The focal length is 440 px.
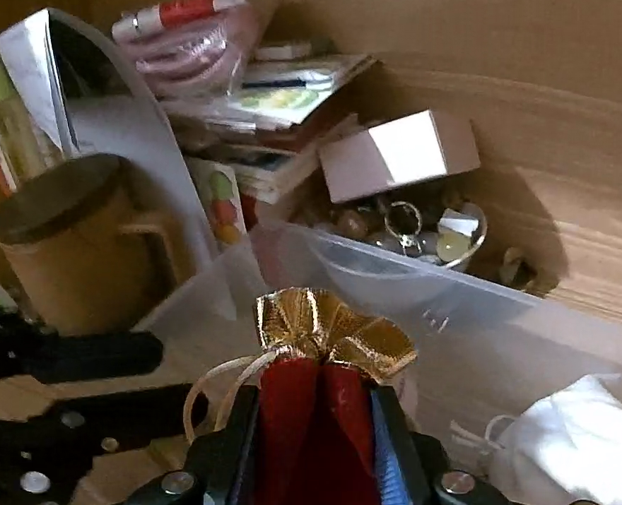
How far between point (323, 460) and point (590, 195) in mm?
238

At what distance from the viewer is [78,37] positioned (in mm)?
157

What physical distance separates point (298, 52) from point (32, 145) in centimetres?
19.3

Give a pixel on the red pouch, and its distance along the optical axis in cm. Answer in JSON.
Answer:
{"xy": [306, 479], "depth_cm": 9.6}

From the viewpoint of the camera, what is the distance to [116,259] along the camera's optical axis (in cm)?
23.2

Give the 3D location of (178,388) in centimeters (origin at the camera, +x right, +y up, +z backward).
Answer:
(-4.4, -4.5, -13.5)

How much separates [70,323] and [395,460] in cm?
22.2

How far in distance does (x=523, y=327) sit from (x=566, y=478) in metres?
0.075

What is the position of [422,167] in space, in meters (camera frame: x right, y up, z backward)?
(0.055, 0.043, -0.212)

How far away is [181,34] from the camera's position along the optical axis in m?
0.232

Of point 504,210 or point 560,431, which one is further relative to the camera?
point 504,210

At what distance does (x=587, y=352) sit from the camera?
6.14 inches

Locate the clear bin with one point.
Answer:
[531,313]

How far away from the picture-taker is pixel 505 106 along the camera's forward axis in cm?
23.8

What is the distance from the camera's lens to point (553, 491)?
0.360 ft

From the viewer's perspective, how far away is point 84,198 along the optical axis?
0.693 feet

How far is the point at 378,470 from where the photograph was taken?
9.1cm

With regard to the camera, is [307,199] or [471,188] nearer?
[307,199]

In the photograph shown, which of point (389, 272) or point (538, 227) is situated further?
point (538, 227)
